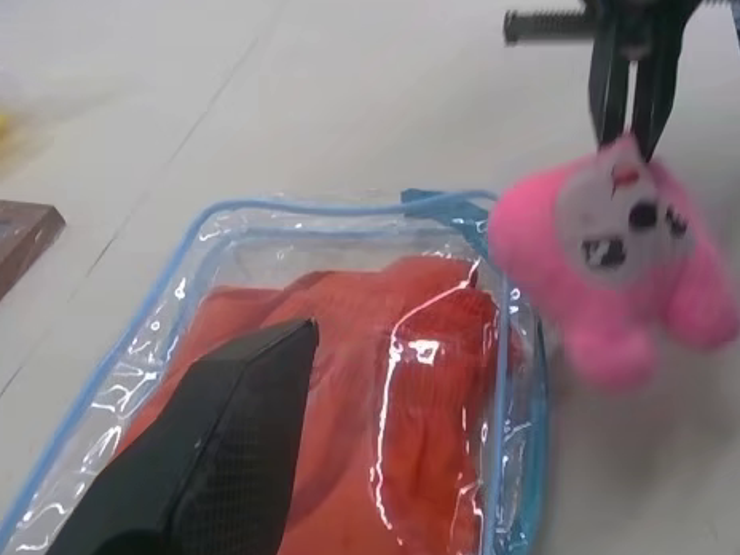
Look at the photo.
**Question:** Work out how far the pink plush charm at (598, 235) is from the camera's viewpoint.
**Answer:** Roughly 22.3cm

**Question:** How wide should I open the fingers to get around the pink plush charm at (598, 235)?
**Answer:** Roughly 7.0cm

